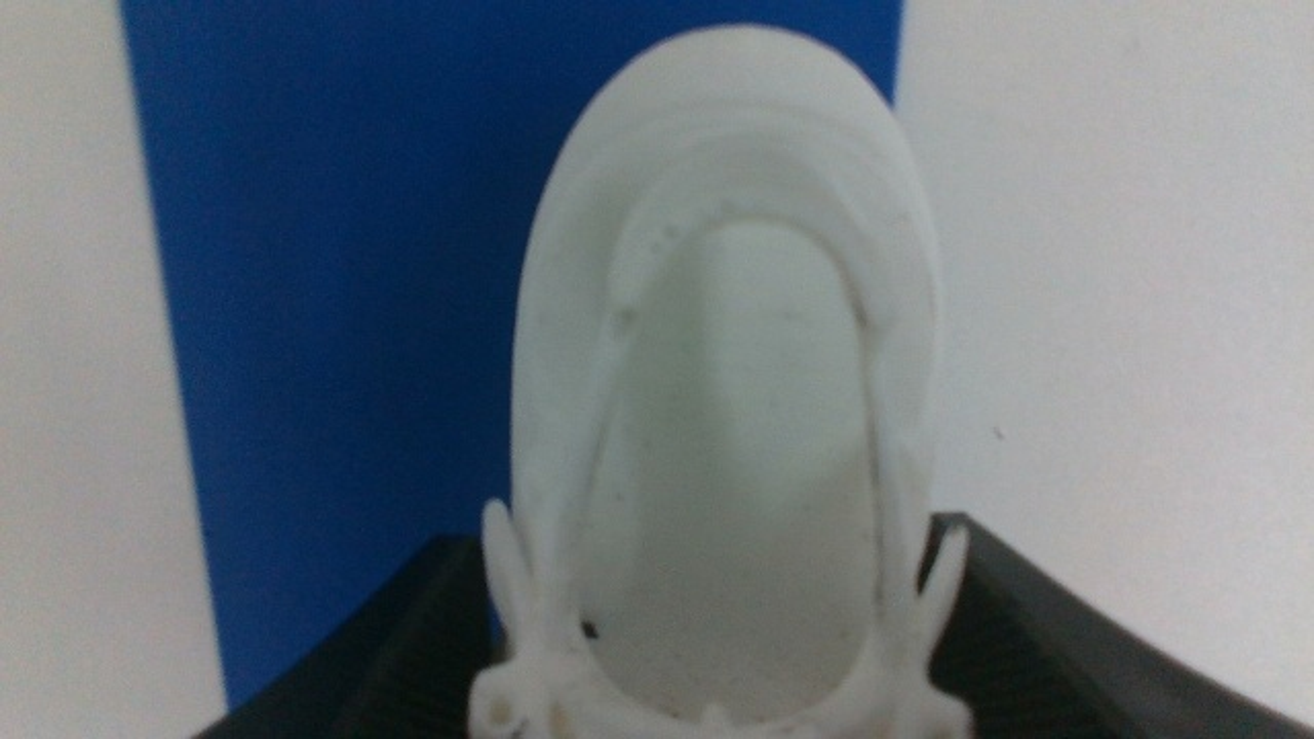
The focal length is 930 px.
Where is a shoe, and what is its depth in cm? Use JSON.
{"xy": [713, 608], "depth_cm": 15.2}
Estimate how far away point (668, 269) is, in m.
0.150
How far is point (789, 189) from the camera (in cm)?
14.3
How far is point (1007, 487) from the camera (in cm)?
15.5
